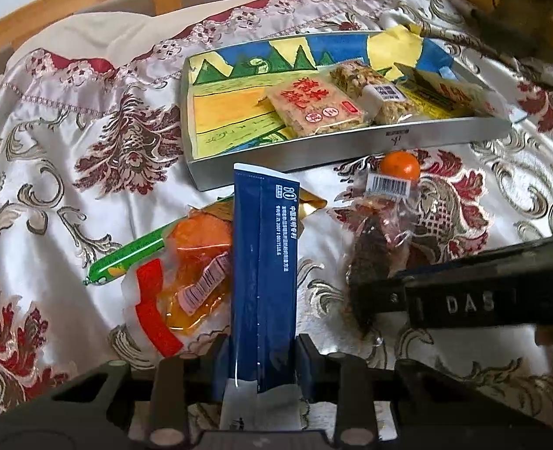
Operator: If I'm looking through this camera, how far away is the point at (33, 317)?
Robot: 14.5 centimetres.
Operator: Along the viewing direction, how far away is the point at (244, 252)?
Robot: 16.5 centimetres.
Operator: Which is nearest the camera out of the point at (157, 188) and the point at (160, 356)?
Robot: The point at (160, 356).
